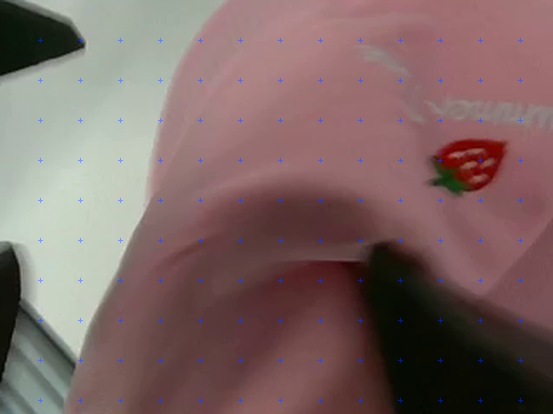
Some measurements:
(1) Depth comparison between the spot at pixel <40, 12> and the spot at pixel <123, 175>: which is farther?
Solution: the spot at pixel <123, 175>
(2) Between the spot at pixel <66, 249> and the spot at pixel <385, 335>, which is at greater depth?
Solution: the spot at pixel <66, 249>
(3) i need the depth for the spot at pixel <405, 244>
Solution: 140mm
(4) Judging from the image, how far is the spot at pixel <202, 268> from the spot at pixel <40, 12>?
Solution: 155mm
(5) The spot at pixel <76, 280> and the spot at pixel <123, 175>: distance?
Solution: 95mm
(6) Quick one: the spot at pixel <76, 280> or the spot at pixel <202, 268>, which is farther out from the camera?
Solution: the spot at pixel <76, 280>
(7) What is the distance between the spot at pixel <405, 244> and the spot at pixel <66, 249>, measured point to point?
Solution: 433mm
